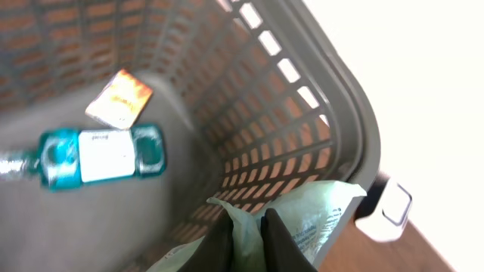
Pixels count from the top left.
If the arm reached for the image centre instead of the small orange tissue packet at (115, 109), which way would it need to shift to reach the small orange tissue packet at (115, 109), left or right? left
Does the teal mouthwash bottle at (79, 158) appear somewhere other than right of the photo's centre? yes
